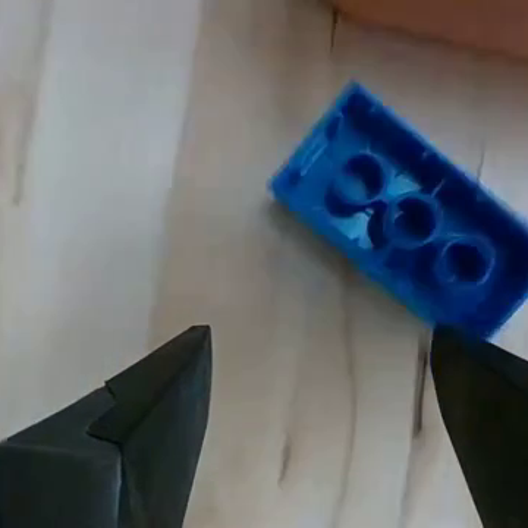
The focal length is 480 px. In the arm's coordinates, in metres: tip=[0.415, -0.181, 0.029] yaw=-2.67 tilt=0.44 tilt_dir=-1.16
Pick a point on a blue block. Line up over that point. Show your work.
Blue block: pixel (427, 232)
Where the gripper would land: (305, 340)
Offset right in the picture ≈ 0.027 m
Offset up in the picture ≈ 0.028 m
Picture right, in the arm's axes = (cos(yaw), sin(yaw)) = (cos(-2.67), sin(-2.67)) = (-0.891, -0.454)
Picture up, in the arm's axes = (-sin(yaw), cos(yaw)) = (0.454, -0.891)
Move = offset right × picture right + offset up × picture up = 0.027 × (-0.891, -0.454) + 0.028 × (0.454, -0.891) = (-0.011, -0.037) m
Target = tip + move = (0.415, -0.181) + (-0.011, -0.037) = (0.404, -0.218) m
Length of the move = √((-0.011)² + (-0.037)²) = 0.039 m
Lined up before moving (within 0.02 m)? 0.039 ≥ 0.02, so no
